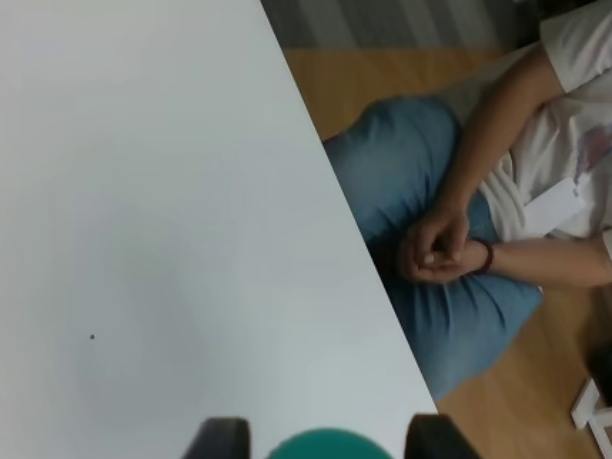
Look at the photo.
the seated person at (582, 136) depth from viewpoint:
1.19 m
lens-to-pixel (263, 335) distance:
0.52 m
estimated 3D distance, pixel (261, 79) to the seated person at (582, 136):
0.70 m
